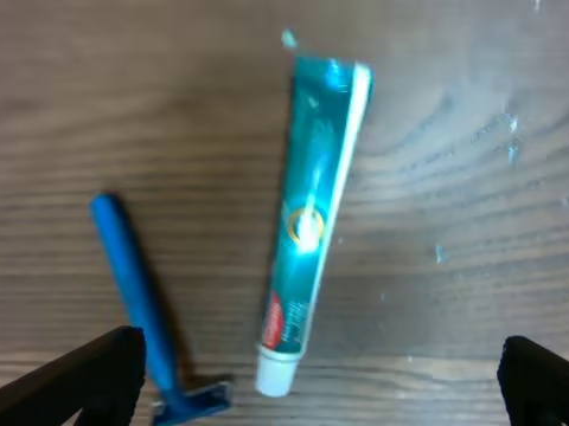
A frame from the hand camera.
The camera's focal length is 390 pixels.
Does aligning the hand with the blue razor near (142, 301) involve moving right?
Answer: no
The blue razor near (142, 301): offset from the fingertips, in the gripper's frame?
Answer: Measured from the fingertips in the gripper frame, the blue razor near (142, 301) lies 79 mm left, 38 mm down and 66 mm forward.
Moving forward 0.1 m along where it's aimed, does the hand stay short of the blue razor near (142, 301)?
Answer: no
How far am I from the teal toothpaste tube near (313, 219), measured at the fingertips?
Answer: The distance separating the teal toothpaste tube near (313, 219) from the fingertips is 73 mm.
